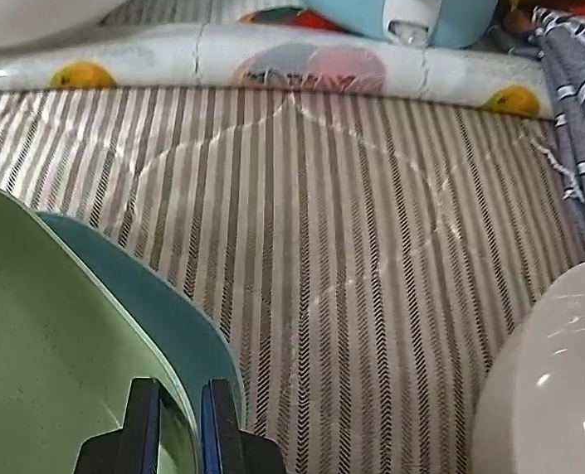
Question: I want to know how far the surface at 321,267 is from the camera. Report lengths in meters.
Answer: 0.216 m.

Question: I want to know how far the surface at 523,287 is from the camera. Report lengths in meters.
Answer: 0.225 m.

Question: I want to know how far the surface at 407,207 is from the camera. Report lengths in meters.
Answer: 0.240 m.

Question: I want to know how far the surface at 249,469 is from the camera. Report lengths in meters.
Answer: 0.084 m.

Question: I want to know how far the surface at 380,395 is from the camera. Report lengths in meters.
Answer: 0.187 m.

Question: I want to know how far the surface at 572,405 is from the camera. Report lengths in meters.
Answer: 0.193 m.

